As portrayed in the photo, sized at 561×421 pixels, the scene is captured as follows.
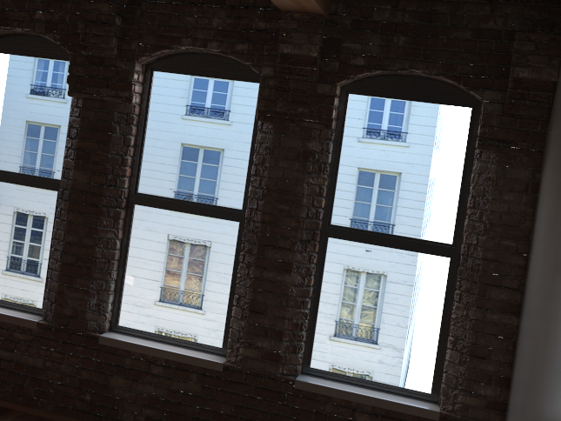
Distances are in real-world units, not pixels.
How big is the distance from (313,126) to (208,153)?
0.85m

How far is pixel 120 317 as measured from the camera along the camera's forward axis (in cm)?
578

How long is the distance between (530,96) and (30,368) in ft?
13.1

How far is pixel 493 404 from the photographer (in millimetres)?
5075

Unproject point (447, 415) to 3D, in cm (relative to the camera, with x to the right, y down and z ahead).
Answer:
(106, 131, 514)

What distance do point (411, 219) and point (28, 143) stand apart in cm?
298

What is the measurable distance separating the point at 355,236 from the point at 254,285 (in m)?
0.77

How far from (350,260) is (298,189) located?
615 mm

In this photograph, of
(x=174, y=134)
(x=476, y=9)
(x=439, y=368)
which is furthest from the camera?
(x=174, y=134)

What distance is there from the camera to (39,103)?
587 cm

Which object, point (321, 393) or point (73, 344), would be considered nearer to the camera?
point (321, 393)

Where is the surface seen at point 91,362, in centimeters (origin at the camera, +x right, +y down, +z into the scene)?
(-138, 111, 566)

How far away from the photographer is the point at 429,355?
5317 mm

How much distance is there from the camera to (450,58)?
196 inches

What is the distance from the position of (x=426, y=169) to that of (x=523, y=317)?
44.5 inches

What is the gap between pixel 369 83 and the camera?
5.28 m

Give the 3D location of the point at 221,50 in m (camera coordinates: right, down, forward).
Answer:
(-0.41, -1.12, 5.30)

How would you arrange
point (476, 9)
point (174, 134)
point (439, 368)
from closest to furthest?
point (476, 9) → point (439, 368) → point (174, 134)

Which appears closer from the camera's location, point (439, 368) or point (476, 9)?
point (476, 9)

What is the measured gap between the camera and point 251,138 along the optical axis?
552cm

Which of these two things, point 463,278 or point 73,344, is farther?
point 73,344

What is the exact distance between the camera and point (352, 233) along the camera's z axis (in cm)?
537

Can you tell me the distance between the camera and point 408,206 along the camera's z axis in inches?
209
